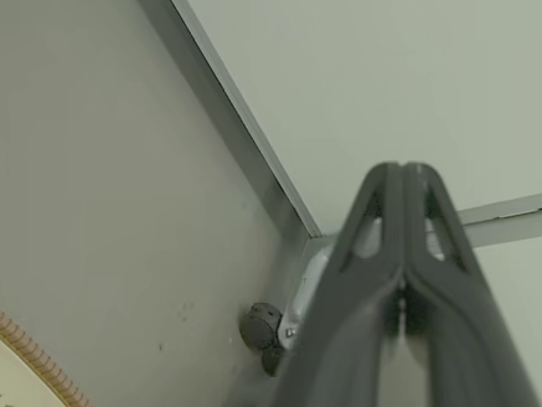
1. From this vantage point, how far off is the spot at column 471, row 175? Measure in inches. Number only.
33.7
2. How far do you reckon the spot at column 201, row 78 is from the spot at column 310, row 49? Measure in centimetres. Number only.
21.2
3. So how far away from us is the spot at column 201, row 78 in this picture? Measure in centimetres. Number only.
94.3
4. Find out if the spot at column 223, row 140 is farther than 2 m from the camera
No
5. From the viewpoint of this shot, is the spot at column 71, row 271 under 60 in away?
Yes
